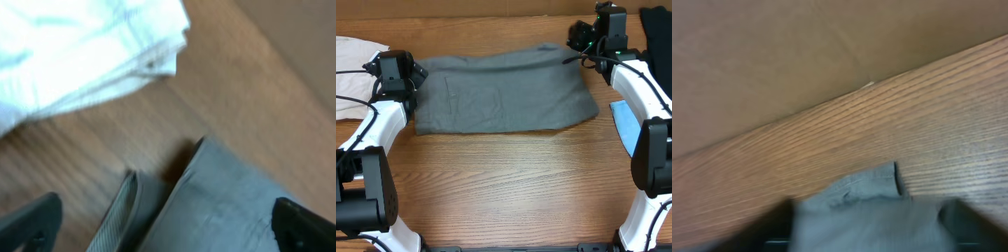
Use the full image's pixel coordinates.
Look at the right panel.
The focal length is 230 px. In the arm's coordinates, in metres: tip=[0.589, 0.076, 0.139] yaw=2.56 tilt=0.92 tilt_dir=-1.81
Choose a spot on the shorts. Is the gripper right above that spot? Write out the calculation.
Shorts: at (868, 203)
Spot straight below the gripper: (933, 219)
Offset right in the image ≈ -0.068 m
Offset up in the image ≈ 0.016 m
Image right, in the arm's axes = (cos(yaw), sin(yaw)) = (cos(2.56), sin(2.56)) = (-0.836, 0.549)
Image up, in the arm's axes = (-sin(yaw), cos(yaw)) = (-0.549, -0.836)
Move = offset right × image right + offset up × image up = -0.068 × (-0.836, 0.549) + 0.016 × (-0.549, -0.836) = (0.048, -0.051) m
Goal = tip + move = (0.589, 0.076) + (0.048, -0.051) = (0.637, 0.025) m
Length of the move = √(0.048² + (-0.051)²) = 0.070 m
Lined up (within 0.02 m)? 0.070 ≥ 0.02, so no
